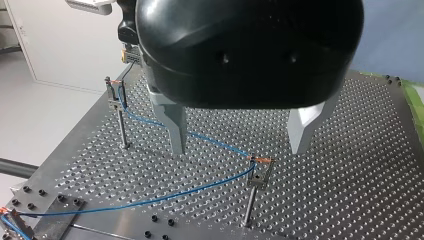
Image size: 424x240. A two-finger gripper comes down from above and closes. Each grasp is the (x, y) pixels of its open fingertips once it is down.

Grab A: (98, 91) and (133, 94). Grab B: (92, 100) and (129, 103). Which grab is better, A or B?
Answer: A

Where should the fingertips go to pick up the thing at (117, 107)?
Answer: [[95, 89], [135, 96]]

